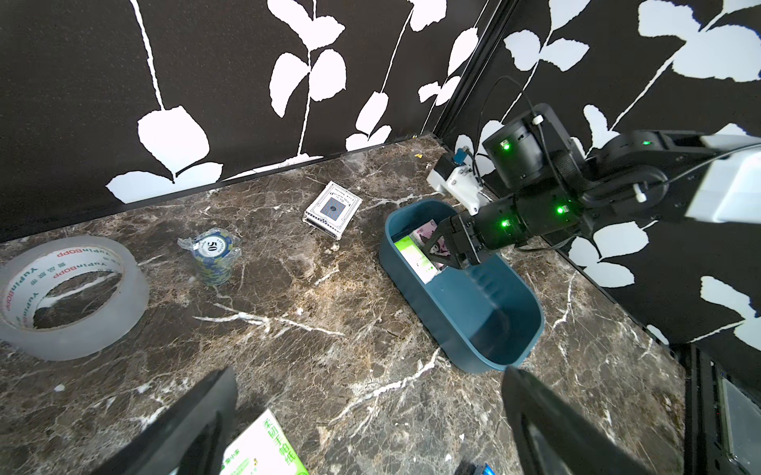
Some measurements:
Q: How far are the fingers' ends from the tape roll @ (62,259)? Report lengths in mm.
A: roughly 348 millimetres
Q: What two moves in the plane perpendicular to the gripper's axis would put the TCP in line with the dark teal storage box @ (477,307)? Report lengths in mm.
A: right by 168 millimetres; down by 214 millimetres
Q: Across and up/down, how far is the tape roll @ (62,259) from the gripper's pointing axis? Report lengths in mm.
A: left by 306 millimetres; down by 54 millimetres
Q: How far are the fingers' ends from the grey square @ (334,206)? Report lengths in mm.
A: roughly 359 millimetres
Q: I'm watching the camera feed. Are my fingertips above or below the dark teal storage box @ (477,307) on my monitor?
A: below
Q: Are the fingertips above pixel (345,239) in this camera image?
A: no
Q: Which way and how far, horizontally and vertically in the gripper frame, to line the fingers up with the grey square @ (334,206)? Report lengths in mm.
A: left by 65 millimetres; down by 77 millimetres
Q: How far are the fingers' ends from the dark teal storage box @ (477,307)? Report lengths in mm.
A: roughly 386 millimetres
